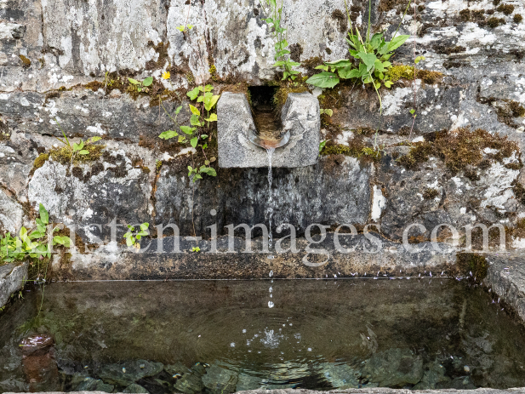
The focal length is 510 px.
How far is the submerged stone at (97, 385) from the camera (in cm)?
198.2
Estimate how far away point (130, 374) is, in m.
2.07
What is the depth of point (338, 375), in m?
2.05
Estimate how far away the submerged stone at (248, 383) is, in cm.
200.8
